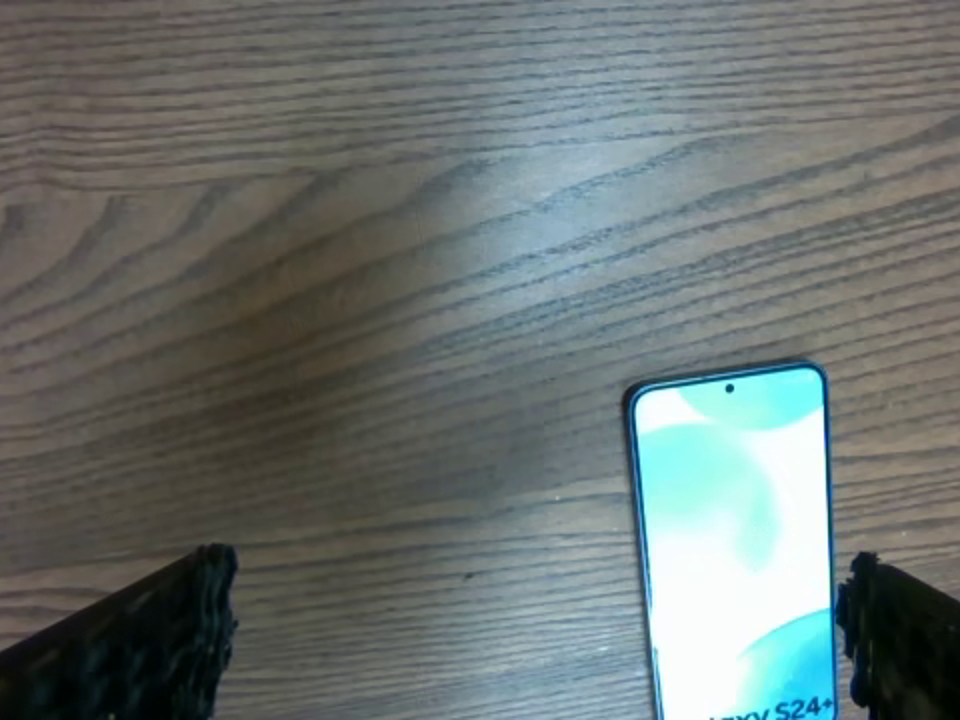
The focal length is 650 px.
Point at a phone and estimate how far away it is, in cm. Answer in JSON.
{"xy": [729, 429], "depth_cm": 23.8}
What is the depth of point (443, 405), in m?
0.231
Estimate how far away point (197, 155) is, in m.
0.207
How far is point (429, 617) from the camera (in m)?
0.244
